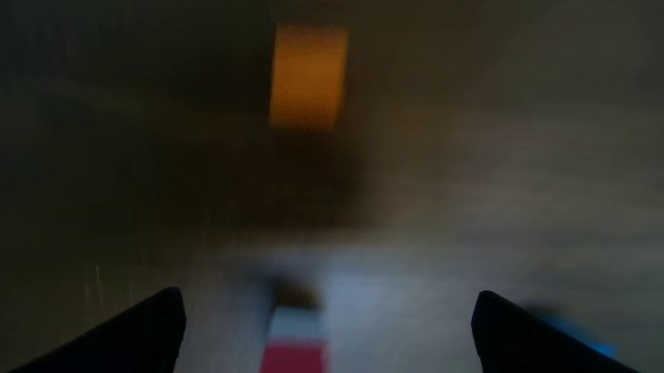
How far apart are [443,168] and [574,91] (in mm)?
75

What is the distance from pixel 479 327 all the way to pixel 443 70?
11.7 cm

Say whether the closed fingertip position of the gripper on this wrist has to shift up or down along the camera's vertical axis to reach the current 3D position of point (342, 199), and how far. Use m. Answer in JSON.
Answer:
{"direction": "up", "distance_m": 0.030}

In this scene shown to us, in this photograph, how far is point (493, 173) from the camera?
0.166 m

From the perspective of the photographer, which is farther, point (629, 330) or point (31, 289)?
point (629, 330)

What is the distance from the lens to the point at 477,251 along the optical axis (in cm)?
17.0

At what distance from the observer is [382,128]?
0.526 feet

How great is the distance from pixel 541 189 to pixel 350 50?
11.7 centimetres

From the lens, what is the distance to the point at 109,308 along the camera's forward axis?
163 millimetres

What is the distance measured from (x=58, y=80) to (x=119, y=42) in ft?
0.107

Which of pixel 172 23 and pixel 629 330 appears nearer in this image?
pixel 172 23

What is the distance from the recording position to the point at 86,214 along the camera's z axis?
15.7 cm

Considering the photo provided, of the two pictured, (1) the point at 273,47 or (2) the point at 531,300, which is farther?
(2) the point at 531,300

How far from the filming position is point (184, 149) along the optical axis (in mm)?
156

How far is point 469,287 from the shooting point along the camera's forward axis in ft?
0.566

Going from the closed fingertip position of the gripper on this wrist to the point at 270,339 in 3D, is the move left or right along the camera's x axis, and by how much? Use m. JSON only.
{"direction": "left", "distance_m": 0.025}

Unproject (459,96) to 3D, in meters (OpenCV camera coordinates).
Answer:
(0.065, -0.044, 0.161)

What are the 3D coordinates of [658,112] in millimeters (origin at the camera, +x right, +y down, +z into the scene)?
(167, -38, 168)

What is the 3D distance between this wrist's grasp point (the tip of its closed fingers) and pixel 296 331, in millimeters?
71

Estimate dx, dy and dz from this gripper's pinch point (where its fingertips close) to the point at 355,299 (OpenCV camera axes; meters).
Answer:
(0.015, 0.021, 0.074)

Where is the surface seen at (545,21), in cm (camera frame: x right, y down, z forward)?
(10.5, -7.9, 15.9)

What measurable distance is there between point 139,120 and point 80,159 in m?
0.033

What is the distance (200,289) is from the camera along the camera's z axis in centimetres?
16.5

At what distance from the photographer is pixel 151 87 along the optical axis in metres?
0.152

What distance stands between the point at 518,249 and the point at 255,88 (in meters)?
0.153
